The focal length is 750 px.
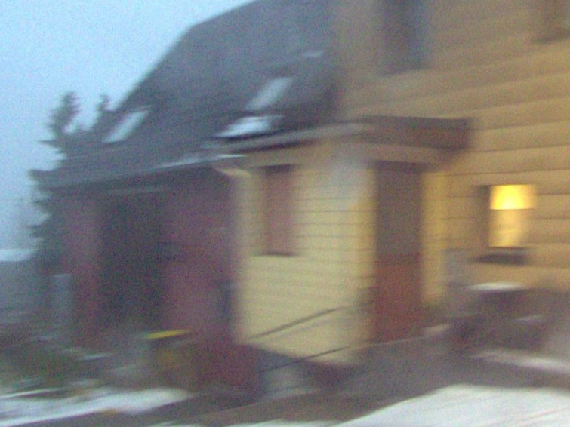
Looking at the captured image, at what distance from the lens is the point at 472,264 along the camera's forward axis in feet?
29.4

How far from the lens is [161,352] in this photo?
14.2 metres

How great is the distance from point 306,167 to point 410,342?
243 cm

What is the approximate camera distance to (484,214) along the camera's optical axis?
8996mm

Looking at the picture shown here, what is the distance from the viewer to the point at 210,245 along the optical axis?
46.6 ft

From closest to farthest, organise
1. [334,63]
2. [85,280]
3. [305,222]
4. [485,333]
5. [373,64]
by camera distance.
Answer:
[485,333], [305,222], [373,64], [334,63], [85,280]

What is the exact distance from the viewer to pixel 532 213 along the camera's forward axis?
27.2 ft

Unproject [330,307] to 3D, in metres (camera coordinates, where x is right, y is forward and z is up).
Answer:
(0.55, 8.92, -1.08)

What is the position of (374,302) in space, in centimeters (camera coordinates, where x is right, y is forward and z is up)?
(105, 864, -99)

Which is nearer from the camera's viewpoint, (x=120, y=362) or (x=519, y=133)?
(x=519, y=133)

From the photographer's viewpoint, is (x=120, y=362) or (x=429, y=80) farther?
(x=120, y=362)

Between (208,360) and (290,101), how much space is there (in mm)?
5460

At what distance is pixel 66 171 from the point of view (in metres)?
19.0

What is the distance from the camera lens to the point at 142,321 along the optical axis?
55.5 feet

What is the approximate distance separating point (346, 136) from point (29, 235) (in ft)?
92.5

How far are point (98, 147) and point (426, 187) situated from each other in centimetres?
1177

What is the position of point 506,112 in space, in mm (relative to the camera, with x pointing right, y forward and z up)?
(2604, 8595, 1139)

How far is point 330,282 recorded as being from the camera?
29.3 feet

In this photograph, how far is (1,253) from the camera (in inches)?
794

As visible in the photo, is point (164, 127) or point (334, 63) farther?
point (164, 127)

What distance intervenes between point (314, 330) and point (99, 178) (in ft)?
29.2

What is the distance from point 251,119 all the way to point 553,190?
5739mm

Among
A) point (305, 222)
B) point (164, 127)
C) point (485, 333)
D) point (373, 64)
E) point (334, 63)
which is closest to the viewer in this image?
point (485, 333)
